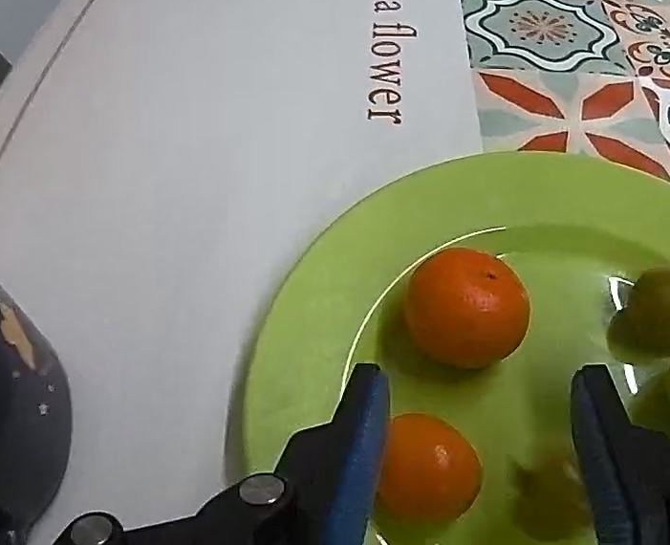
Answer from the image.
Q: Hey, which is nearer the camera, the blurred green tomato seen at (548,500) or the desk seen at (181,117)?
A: The blurred green tomato, by the look of it.
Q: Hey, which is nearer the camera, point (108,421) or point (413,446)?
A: Point (413,446), by the look of it.
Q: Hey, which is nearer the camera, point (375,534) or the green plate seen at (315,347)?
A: Point (375,534), by the look of it.
